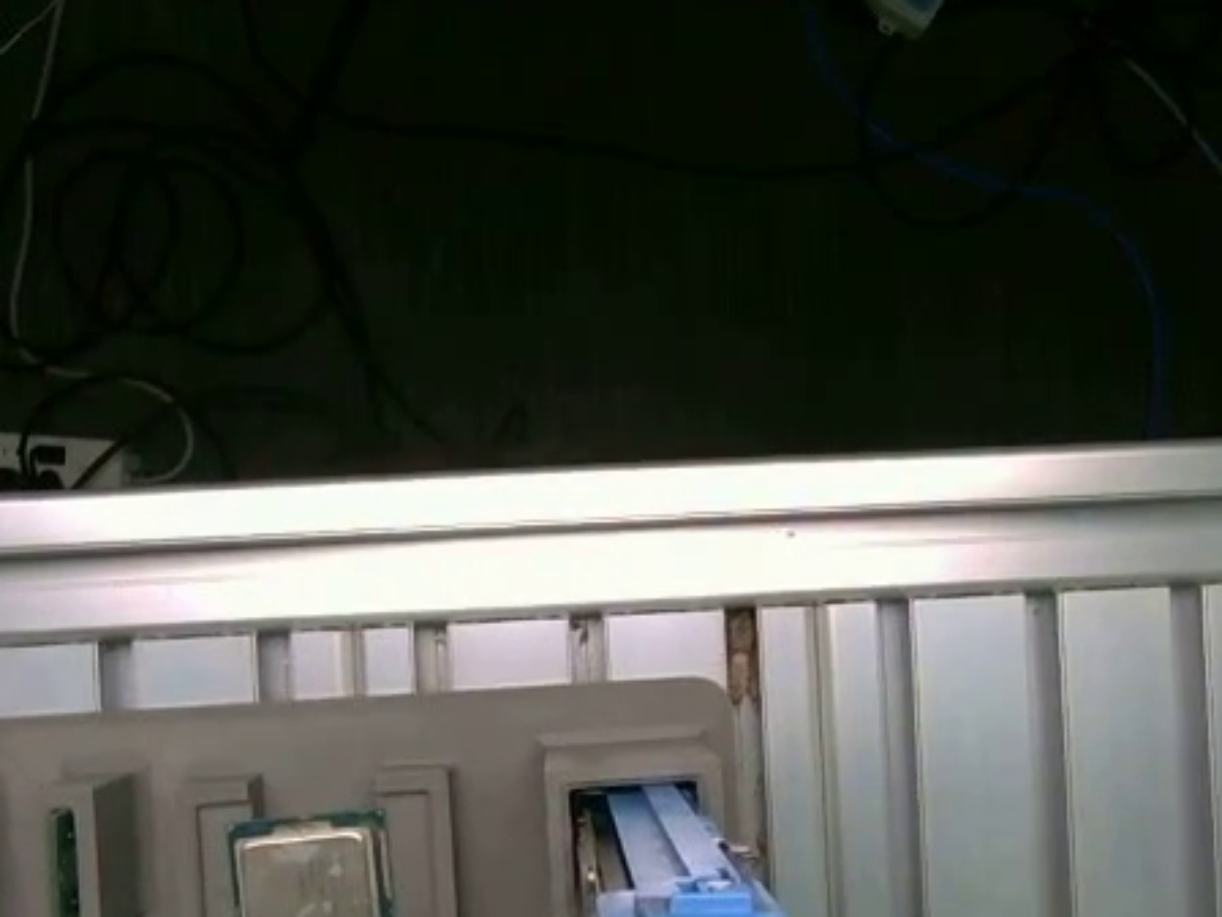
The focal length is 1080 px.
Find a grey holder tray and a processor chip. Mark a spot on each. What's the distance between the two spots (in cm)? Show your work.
Grey holder tray: pixel (140, 757), depth ≈ 26.1 cm
Processor chip: pixel (314, 896), depth ≈ 25.2 cm
Offset in the image plane ≈ 5.5 cm
Depth offset = 26.1 - 25.2 = 0.9 cm
Straight-line distance = √(offset in the image plane² + depth offset²) = √(5.5² + 0.9²) = 5.6 cm
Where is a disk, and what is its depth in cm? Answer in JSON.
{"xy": [687, 902], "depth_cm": 14.2}
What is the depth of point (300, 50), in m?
1.090
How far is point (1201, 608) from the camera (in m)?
0.285
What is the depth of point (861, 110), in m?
1.110
